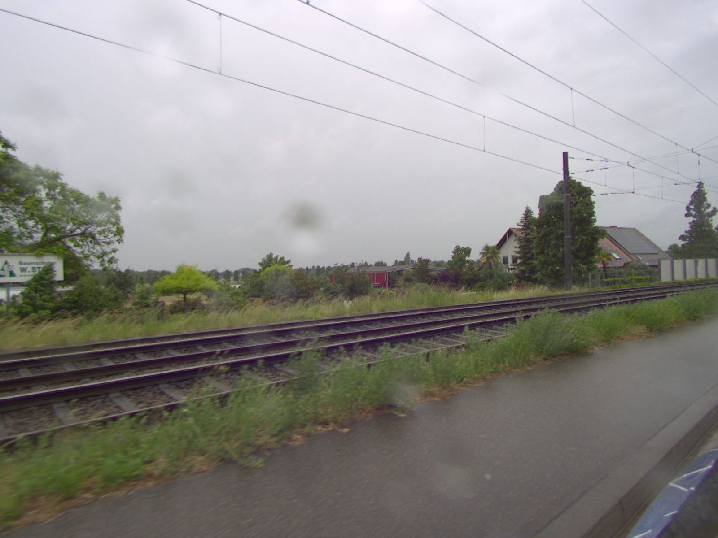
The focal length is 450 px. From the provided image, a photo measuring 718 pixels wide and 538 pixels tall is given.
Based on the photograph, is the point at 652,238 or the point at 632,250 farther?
the point at 652,238

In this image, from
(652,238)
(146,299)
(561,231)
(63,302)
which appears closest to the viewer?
(63,302)

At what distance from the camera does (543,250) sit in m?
33.5

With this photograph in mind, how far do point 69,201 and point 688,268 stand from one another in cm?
4592

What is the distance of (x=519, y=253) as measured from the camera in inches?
2194

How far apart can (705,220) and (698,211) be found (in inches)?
63.1

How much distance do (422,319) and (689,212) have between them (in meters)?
72.1

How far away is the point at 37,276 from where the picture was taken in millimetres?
17912

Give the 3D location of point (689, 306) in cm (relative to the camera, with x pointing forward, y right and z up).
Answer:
(1129, 785, -86)

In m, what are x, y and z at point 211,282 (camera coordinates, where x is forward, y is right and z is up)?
(22.44, -7.62, -0.67)

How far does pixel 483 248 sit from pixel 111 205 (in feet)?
120

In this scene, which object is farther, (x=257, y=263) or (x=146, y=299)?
(x=257, y=263)

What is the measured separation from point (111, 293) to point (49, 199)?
18.5 feet

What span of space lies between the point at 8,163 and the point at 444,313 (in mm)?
21608

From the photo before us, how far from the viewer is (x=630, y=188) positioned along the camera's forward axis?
27225mm

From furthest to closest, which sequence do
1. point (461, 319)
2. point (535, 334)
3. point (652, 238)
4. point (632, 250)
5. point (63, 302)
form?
point (652, 238) → point (632, 250) → point (63, 302) → point (461, 319) → point (535, 334)

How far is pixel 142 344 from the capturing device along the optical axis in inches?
382

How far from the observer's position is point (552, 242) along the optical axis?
32.5m

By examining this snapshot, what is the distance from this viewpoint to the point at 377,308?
1661 cm

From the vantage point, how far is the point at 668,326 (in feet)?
33.5

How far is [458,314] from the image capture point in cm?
1635

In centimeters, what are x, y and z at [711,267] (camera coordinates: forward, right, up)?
(4218, 3125, 13)
